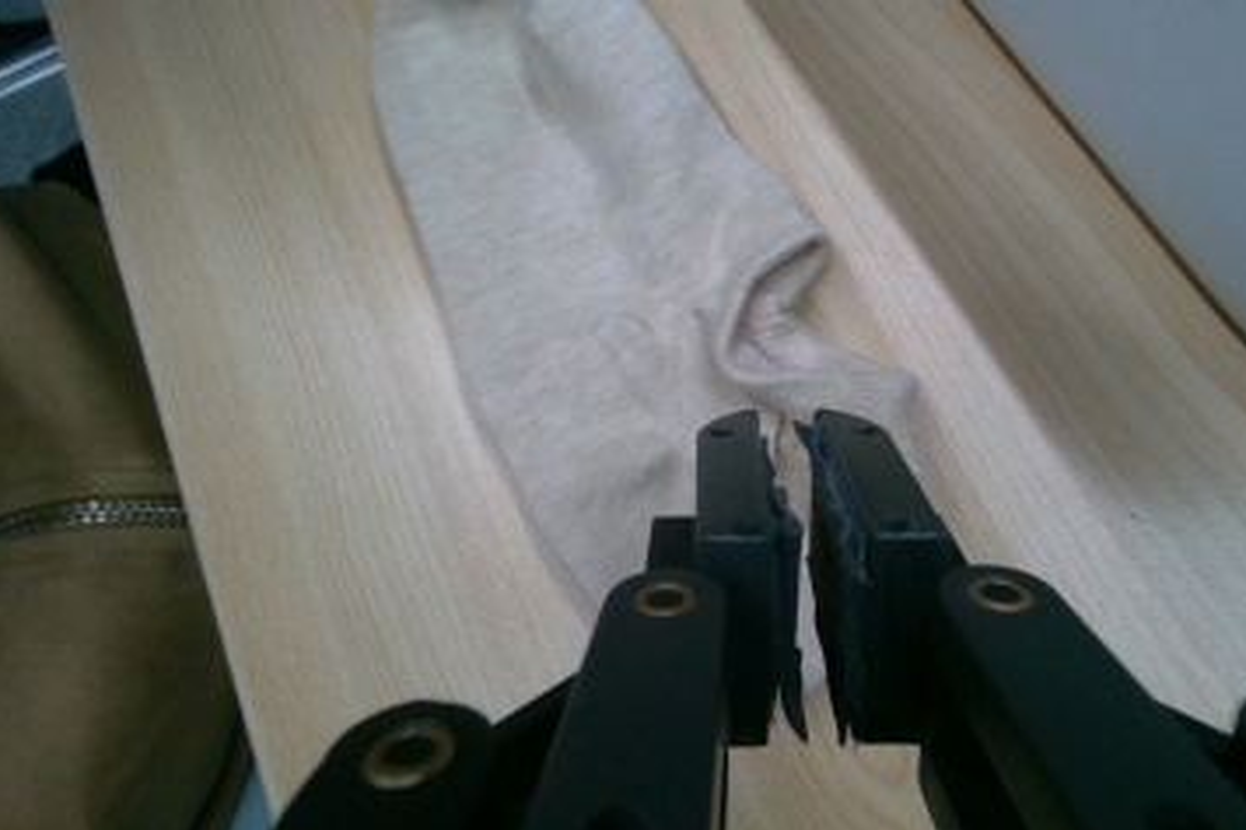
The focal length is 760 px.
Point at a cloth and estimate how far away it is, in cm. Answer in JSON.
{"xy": [628, 250], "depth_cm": 18.0}
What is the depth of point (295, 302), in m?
0.19
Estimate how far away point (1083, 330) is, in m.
0.16
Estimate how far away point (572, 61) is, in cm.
19.7
